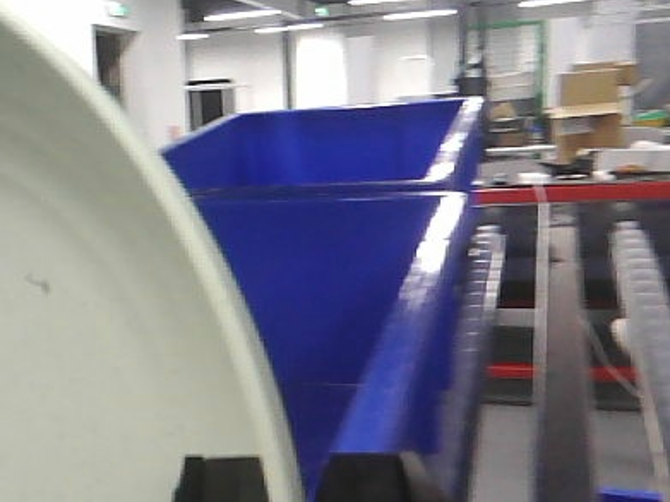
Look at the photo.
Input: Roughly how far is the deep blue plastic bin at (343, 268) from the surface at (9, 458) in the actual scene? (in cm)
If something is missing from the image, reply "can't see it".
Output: about 52.8 centimetres
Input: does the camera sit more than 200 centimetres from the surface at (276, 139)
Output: no
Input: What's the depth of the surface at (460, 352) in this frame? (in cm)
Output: about 80.0 centimetres
